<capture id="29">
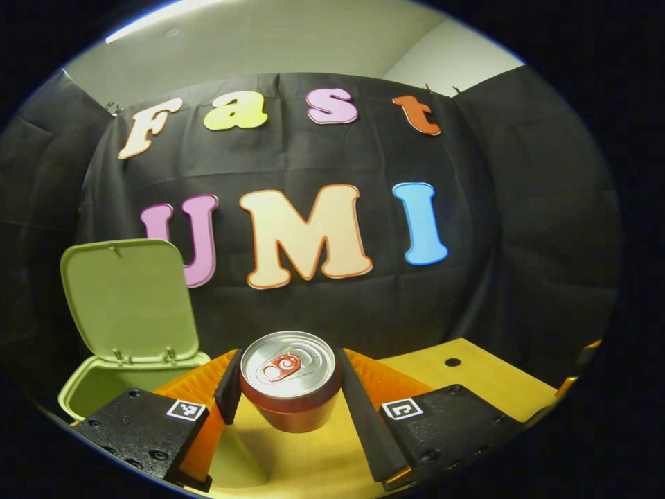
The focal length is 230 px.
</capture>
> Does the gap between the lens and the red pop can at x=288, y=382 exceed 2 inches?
yes
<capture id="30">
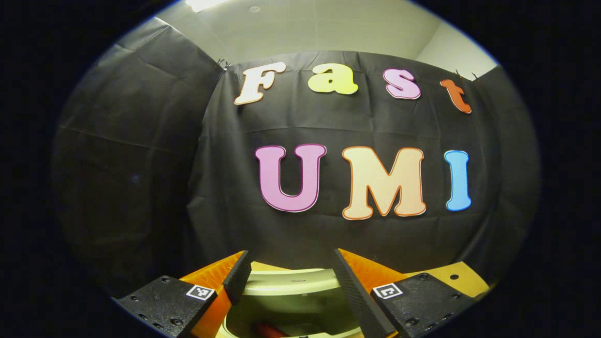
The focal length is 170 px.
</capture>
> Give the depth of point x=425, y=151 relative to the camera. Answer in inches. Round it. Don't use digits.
twenty-one inches
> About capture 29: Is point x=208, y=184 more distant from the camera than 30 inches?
no
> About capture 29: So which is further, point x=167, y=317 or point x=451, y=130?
point x=451, y=130
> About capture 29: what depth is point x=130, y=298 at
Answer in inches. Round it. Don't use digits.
seven inches
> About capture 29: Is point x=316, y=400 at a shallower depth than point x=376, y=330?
yes
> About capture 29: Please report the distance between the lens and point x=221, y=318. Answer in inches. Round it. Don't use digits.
twenty-three inches
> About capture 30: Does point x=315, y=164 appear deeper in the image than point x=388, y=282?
yes
